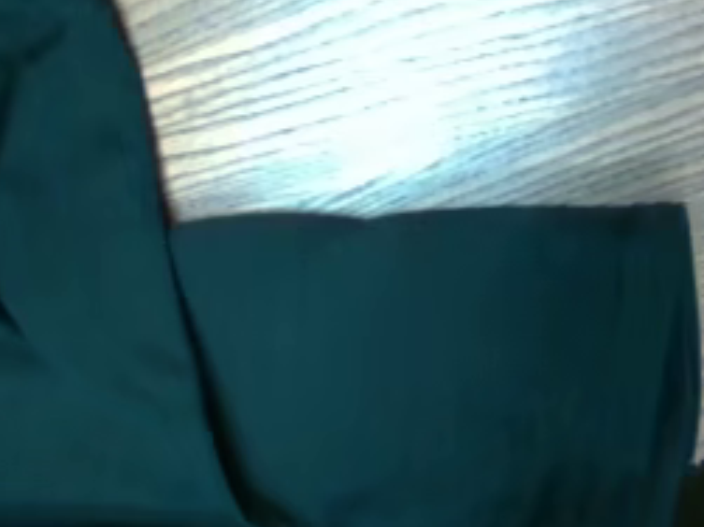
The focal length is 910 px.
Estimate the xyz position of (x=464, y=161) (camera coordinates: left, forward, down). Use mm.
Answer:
(-43, 363, -41)

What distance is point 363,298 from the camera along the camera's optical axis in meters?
0.373

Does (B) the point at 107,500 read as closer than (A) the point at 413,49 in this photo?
No

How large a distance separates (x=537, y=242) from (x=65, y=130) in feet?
0.658

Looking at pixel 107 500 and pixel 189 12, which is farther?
pixel 107 500

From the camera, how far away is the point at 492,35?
35.5 cm

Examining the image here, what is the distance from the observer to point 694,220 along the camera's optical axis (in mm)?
356

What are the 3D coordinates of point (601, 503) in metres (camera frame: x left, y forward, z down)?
(-0.092, 0.366, 0.089)

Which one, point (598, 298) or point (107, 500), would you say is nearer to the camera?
point (598, 298)

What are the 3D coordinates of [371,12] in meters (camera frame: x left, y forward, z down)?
(-0.008, 0.360, -0.101)

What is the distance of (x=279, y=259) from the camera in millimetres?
376

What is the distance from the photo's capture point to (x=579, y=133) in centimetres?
35.7

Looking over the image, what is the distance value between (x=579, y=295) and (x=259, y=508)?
0.155m

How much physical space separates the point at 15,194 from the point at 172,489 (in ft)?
0.472

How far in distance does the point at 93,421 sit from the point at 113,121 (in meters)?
0.130

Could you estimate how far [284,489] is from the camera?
1.261ft

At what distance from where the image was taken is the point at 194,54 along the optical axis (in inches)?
14.63

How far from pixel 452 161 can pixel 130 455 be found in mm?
184

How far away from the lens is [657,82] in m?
0.350

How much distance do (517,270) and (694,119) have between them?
0.281 feet

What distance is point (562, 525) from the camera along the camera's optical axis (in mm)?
369
